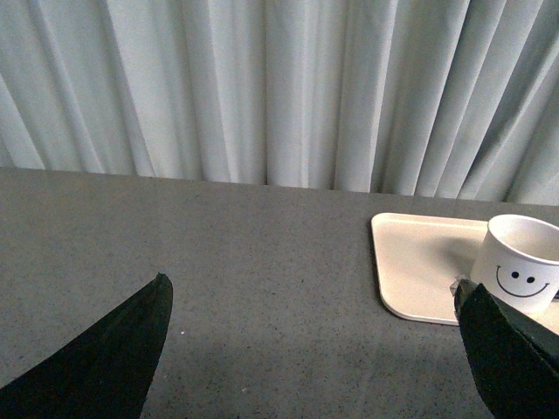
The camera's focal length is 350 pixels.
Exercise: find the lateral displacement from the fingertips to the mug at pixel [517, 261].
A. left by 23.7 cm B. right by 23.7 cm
B.
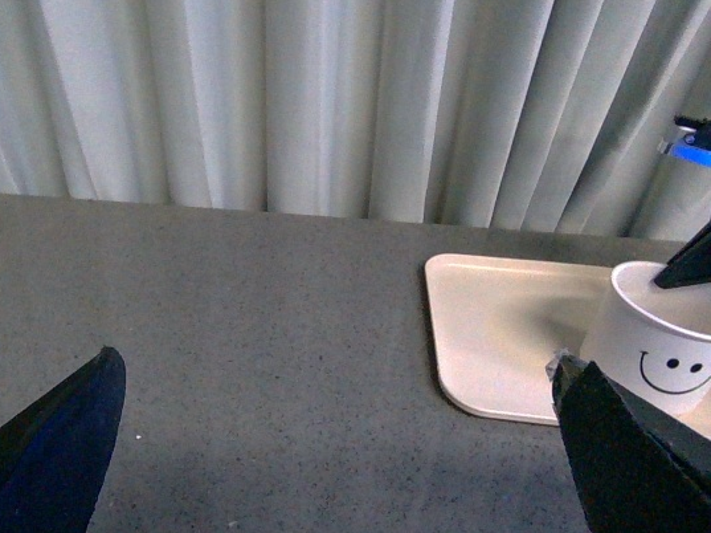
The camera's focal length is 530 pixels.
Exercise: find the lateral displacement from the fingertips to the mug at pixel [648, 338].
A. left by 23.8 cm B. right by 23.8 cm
B.
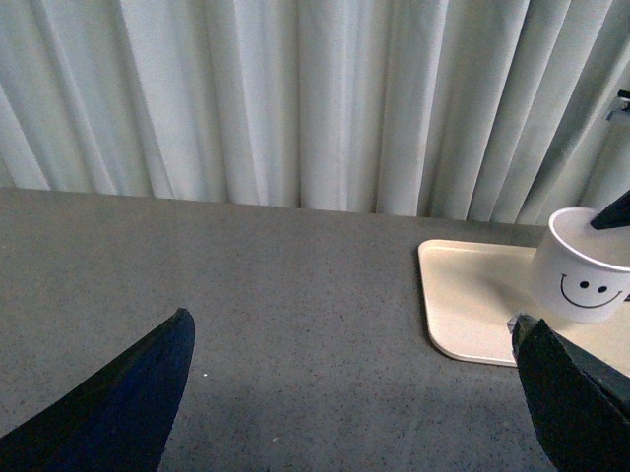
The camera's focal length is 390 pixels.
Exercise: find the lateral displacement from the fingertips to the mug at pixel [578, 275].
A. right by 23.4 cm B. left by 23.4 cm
A.
